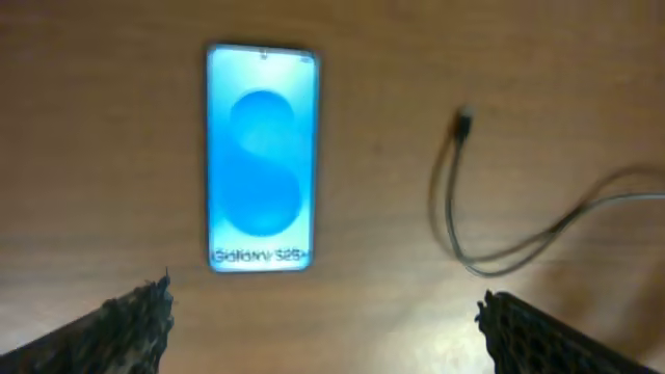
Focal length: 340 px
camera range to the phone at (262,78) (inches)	9
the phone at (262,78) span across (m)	0.08
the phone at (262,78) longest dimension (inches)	6
